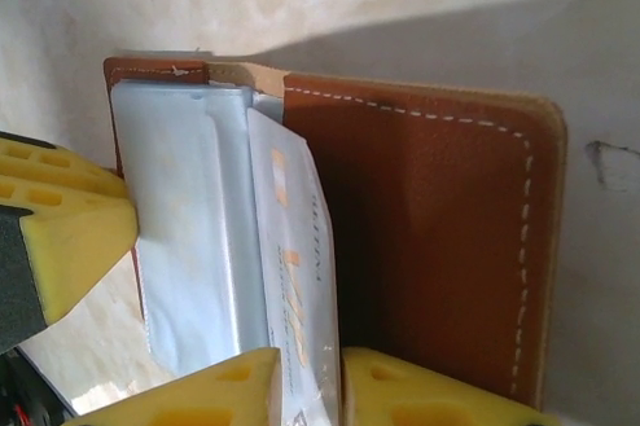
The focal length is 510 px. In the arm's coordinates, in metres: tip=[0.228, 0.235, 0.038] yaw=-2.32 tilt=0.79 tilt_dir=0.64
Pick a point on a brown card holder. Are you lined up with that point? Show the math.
Brown card holder: at (442, 179)
Where the gripper would land, going straight down: (316, 368)
Error right in the image ≈ 0.016 m
Error up in the image ≈ 0.038 m
Image right, in the arm's axes = (cos(yaw), sin(yaw)) = (cos(-2.32), sin(-2.32)) = (-0.681, -0.732)
Image up, in the arm's axes = (-sin(yaw), cos(yaw)) = (0.732, -0.681)
Move = error right * image right + error up * image up = 0.016 * (-0.681, -0.732) + 0.038 * (0.732, -0.681) = (0.017, -0.038) m
New position = tip + move = (0.228, 0.235) + (0.017, -0.038) = (0.245, 0.197) m
Length of the move = sqrt(0.017^2 + (-0.038)^2) = 0.042 m
Lined up (within 0.02 m)? 0.042 >= 0.02, so no
